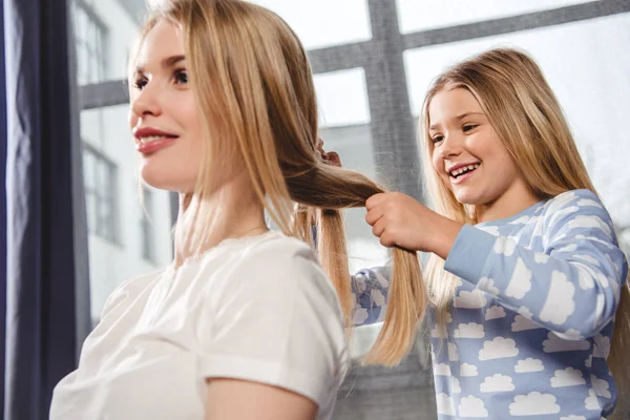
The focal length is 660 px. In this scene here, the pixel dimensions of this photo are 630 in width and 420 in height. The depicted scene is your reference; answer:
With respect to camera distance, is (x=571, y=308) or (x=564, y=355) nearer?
(x=571, y=308)

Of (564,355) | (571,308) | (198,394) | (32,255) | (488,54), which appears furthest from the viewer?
(32,255)

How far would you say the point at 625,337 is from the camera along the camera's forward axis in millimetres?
1092

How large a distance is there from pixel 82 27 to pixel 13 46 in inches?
8.1

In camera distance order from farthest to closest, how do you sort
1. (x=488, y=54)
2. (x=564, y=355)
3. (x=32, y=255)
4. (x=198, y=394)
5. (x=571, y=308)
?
(x=32, y=255) → (x=488, y=54) → (x=564, y=355) → (x=571, y=308) → (x=198, y=394)

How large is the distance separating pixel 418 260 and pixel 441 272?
1.09 feet

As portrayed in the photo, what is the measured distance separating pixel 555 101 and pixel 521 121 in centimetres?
11

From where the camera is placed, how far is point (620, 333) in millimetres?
1091

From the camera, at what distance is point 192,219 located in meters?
0.70

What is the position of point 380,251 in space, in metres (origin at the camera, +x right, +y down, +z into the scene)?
(0.14, 0.09, 1.44)

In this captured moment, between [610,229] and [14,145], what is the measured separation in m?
1.26

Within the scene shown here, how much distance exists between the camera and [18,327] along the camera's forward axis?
143 centimetres

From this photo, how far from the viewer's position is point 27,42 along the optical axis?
5.09 ft

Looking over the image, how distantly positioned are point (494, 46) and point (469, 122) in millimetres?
414

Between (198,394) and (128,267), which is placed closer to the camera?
(198,394)

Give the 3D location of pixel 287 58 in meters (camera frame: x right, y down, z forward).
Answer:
(-0.03, -0.17, 0.72)

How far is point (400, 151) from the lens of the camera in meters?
1.51

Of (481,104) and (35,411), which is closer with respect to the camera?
(481,104)

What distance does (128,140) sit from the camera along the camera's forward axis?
5.49ft

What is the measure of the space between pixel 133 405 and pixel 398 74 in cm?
116

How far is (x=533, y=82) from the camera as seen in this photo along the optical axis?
1161mm

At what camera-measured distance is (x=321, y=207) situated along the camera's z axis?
83cm

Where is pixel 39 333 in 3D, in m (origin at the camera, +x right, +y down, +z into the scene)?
(-0.61, 0.27, 1.46)
